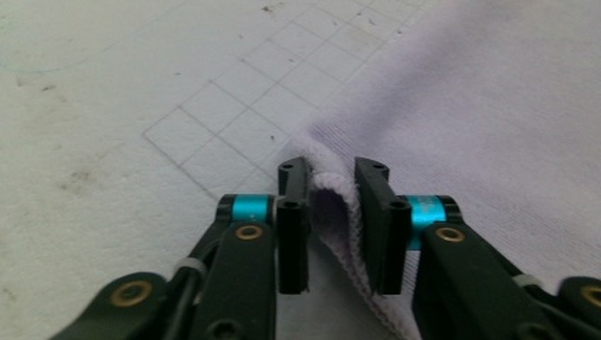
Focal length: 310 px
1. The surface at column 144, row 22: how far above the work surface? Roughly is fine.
about 0 inches
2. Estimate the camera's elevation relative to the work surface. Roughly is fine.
about 4 inches
